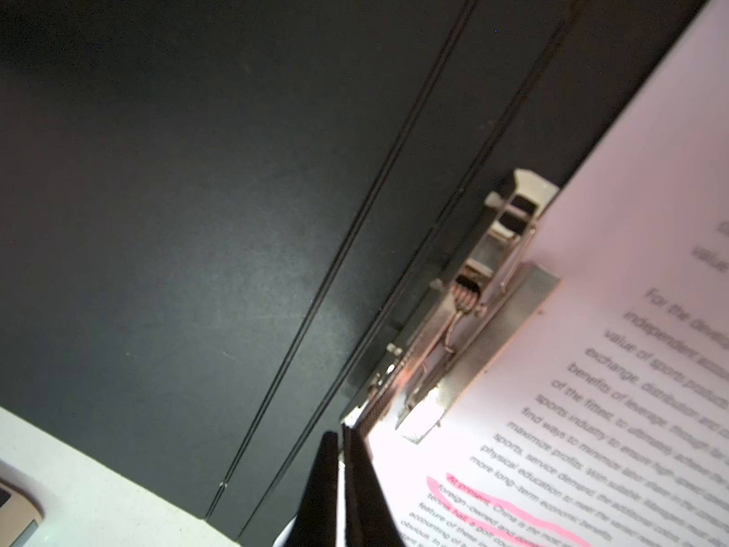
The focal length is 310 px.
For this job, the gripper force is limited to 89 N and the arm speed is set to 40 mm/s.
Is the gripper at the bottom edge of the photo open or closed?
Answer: Closed, or very nearly so.
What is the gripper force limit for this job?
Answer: 89 N
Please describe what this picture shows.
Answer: The picture shows a dark folder or clipboard with a metal clip beside a printed page bearing pink markings, with a dark gripper at the bottom edge and a light surface at the lower left.
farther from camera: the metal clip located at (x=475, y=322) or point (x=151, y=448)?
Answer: Point (x=151, y=448).
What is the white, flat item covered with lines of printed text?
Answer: It is a printed sheet of paper.
